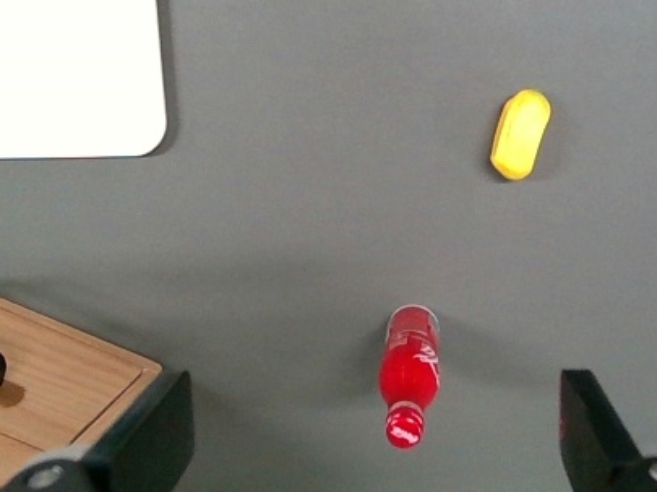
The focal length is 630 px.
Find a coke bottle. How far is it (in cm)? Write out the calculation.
Position in the image: (409, 371)
Opposite edges: (380, 377), (438, 377)
Size in the image = 438 - 380 = 58 px
True size ≈ 5.0 cm
Depth = focal length * true size / size in the image = 630 * 5.0 / 58 = 54.3 cm
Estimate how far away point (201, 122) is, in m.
0.615
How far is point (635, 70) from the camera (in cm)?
60.1
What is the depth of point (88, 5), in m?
0.597
